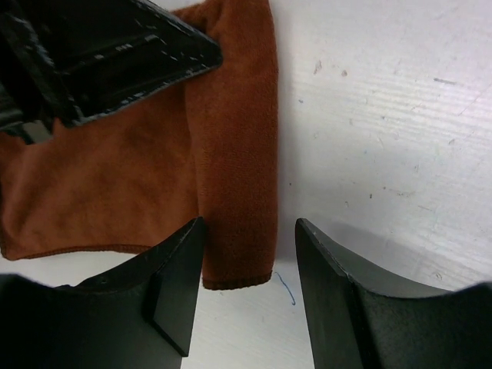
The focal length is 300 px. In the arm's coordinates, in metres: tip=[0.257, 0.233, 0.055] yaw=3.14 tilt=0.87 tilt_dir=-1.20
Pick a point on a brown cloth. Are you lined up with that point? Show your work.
Brown cloth: pixel (118, 181)
Where the gripper would land if lowered vertically: (263, 219)
Error right in the picture ≈ -0.115 m
Error up in the picture ≈ 0.018 m
Picture right, in the arm's axes = (cos(yaw), sin(yaw)) = (cos(3.14), sin(3.14)) = (-1.000, 0.002)
Picture up, in the arm's axes = (-sin(yaw), cos(yaw)) = (-0.002, -1.000)
Move = error right × picture right + error up × picture up = -0.115 × (-1.000, 0.002) + 0.018 × (-0.002, -1.000) = (0.115, -0.018) m
Target = tip + move = (0.257, 0.233) + (0.115, -0.018) = (0.372, 0.215) m
Distance to move = √(0.115² + (-0.018)²) = 0.116 m
Lined up (within 0.02 m)? 0.116 ≥ 0.02, so no
